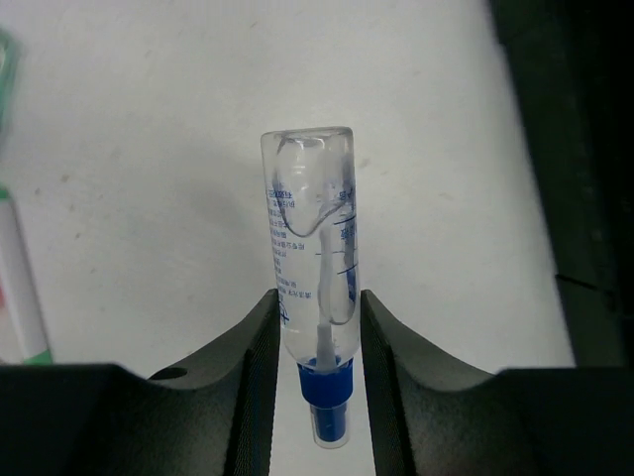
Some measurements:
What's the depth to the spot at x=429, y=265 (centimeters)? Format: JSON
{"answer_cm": 26.3}

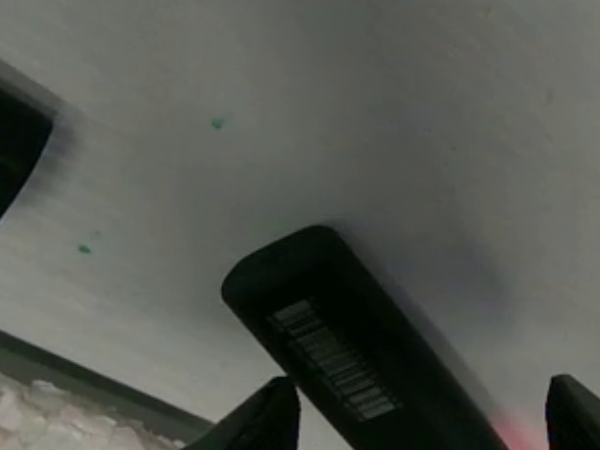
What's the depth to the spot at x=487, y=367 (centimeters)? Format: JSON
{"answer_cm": 16.3}

